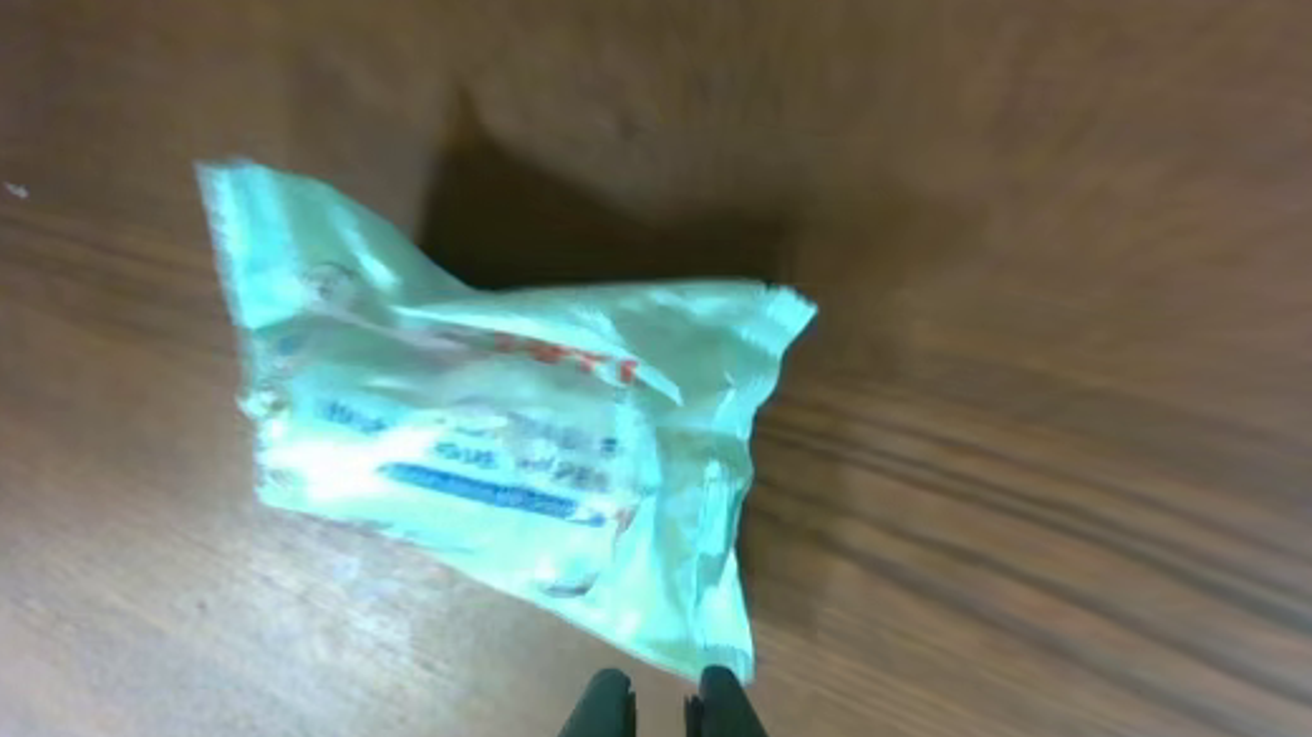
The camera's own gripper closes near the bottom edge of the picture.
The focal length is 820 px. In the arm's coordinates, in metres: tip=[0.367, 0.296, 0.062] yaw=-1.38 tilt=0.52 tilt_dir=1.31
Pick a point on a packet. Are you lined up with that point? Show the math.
Packet: pixel (513, 425)
Spot straight below the gripper: (820, 526)
Error right in the picture ≈ -0.045 m
Error up in the picture ≈ 0.022 m
Picture right, in the arm's axes = (cos(yaw), sin(yaw)) = (cos(-1.38), sin(-1.38)) = (0.190, -0.982)
Picture up, in the arm's axes = (-sin(yaw), cos(yaw)) = (0.982, 0.190)
Move = error right × picture right + error up × picture up = -0.045 × (0.190, -0.982) + 0.022 × (0.982, 0.190) = (0.013, 0.048) m
New position = tip + move = (0.367, 0.296) + (0.013, 0.048) = (0.380, 0.344) m
Distance to move = √(0.013² + 0.048²) = 0.050 m
Lined up (within 0.02 m)? 0.050 ≥ 0.02, so no
